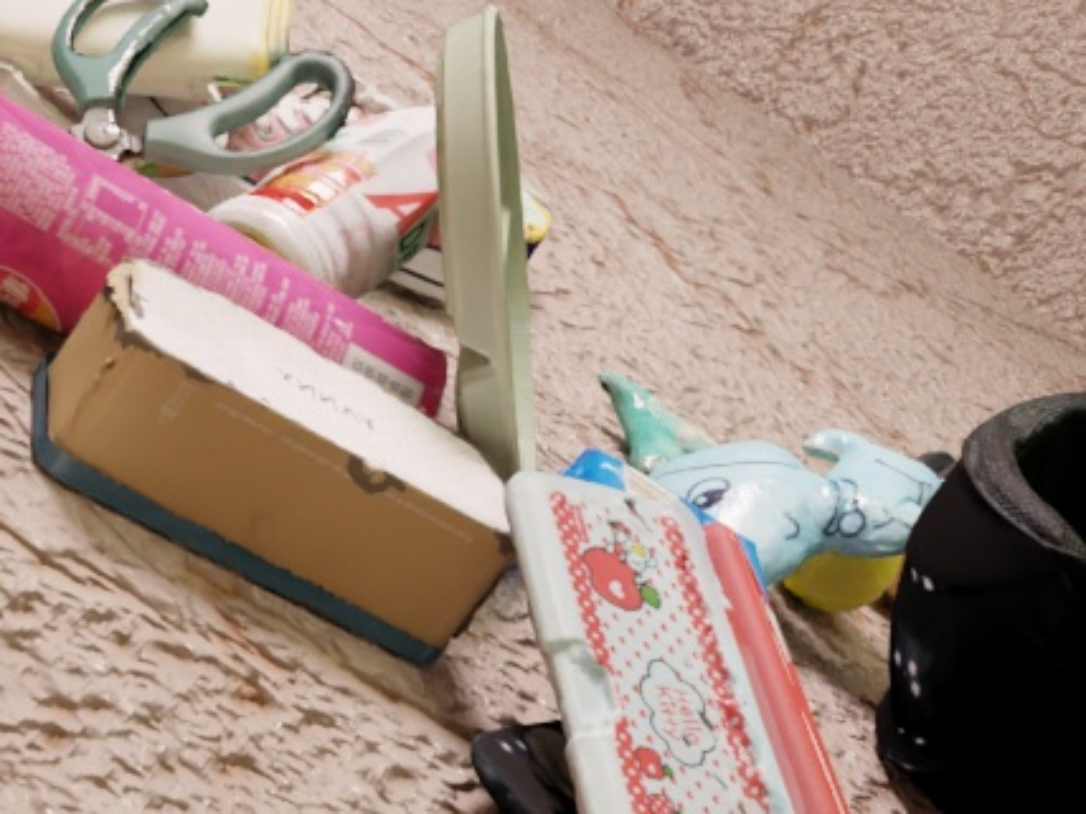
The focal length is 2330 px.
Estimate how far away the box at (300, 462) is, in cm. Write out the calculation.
Edges: (60, 344), (505, 572)
Real size ≈ 17.7 cm
Apparent size = √((505 − 60)² + (572 − 344)²) = 500 px
Distance = focal length × real size ÷ apparent size = 2330 × 17.7 ÷ 500 = 82.5 cm
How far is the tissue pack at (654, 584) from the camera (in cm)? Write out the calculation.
Edges: (588, 452), (588, 735)
Real size ≈ 11.8 cm
Apparent size = 735 − 452 = 283 px
Distance = focal length × real size ÷ apparent size = 2330 × 11.8 ÷ 283 = 97.2 cm
